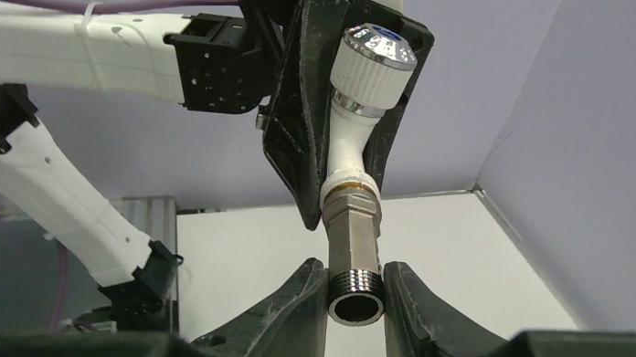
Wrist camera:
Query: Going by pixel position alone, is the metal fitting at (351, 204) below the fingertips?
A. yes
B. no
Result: B
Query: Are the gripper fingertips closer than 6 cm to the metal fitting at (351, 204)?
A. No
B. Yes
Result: B
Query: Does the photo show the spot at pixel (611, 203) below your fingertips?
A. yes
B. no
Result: B
